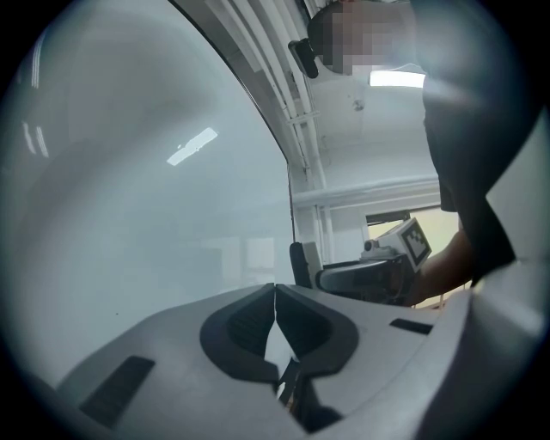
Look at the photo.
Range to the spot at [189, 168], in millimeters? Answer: 141 mm.
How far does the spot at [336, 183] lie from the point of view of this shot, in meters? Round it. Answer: 2.13 m.
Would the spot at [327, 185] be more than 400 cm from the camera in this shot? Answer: No.
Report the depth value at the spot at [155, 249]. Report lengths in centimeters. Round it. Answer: 10 cm.
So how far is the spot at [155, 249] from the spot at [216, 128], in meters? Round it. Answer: 0.21 m.
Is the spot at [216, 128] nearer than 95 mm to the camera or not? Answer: No.
